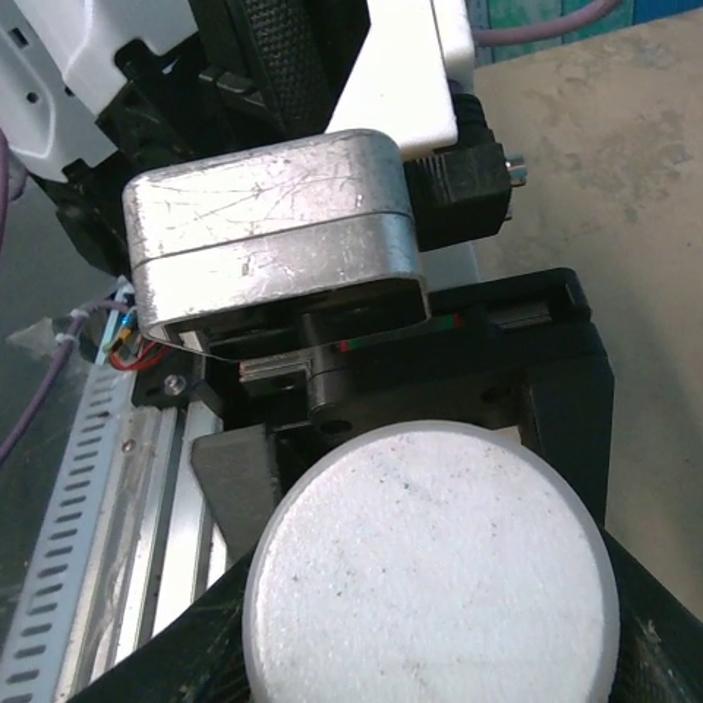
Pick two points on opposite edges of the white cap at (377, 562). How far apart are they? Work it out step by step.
Actual span ~ 4.0 cm
Edges: (252, 562), (609, 562)
Apparent span = 609 - 252 = 357 px
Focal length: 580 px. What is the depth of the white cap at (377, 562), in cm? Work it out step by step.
Distance = focal length * actual span / apparent span = 580 * 4.0 / 357 = 6.5 cm
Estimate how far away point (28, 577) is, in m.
0.337
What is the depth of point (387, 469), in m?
0.066
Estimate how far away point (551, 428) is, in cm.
13.0
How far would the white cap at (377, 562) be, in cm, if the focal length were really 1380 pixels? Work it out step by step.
Distance = focal length * actual span / apparent span = 1380 * 4.0 / 357 = 15.5 cm
